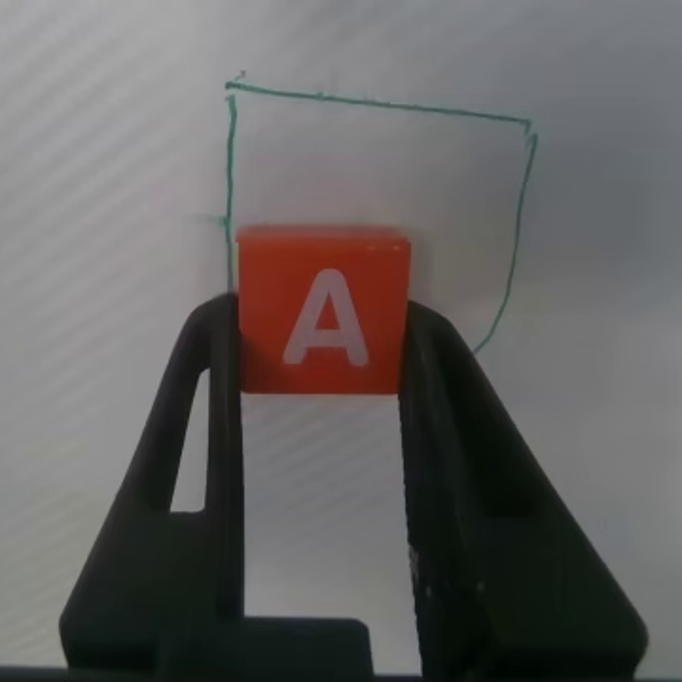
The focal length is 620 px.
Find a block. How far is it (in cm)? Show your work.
Pixel: (323, 309)
Edges: (239, 310), (406, 310)
Span in pixels = 406 - 239 = 167 px
True span ≈ 3.0 cm
Distance = focal length * true span / span in pixels = 620 * 3.0 / 167 = 11.1 cm
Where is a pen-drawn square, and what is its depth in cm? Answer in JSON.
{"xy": [499, 141], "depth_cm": 11.4}
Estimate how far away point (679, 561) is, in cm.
15.7
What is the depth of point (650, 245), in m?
0.122
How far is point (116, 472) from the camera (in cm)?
14.9
